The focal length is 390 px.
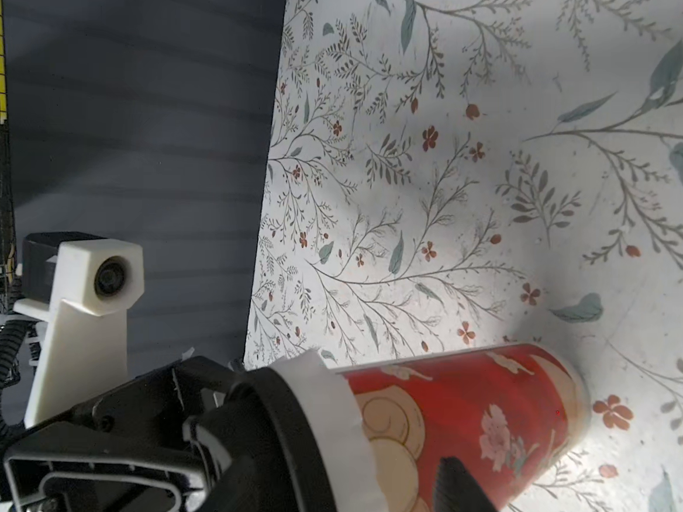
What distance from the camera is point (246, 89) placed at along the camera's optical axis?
53.8 centimetres

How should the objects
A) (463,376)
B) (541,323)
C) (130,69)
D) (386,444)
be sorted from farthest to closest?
(130,69) > (541,323) > (463,376) > (386,444)

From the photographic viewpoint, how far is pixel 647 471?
18.6 centimetres

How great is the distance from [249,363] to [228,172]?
27.0cm

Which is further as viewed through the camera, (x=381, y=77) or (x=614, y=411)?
(x=381, y=77)

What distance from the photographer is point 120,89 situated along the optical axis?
1.534 ft

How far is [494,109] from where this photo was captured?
251 millimetres

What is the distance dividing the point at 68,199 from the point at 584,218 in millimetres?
532

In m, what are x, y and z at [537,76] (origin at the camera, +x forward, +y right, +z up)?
(0.228, 0.115, 0.099)

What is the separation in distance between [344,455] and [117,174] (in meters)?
0.496

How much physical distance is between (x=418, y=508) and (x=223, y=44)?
53.1 centimetres

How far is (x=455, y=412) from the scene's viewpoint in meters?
0.146

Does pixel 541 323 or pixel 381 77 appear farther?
pixel 381 77

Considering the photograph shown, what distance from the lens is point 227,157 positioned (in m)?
0.557

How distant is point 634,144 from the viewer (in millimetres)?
189

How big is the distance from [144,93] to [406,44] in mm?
334

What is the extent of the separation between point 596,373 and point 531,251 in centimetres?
7.0

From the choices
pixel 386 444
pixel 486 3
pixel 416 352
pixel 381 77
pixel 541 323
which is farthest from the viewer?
pixel 381 77

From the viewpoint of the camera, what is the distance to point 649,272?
185mm

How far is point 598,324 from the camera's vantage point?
8.00 inches

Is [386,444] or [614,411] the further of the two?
[614,411]

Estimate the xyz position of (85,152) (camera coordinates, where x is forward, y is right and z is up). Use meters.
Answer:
(0.471, -0.301, 0.113)

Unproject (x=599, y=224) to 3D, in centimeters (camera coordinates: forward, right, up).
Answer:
(20.2, 13.5, 1.5)
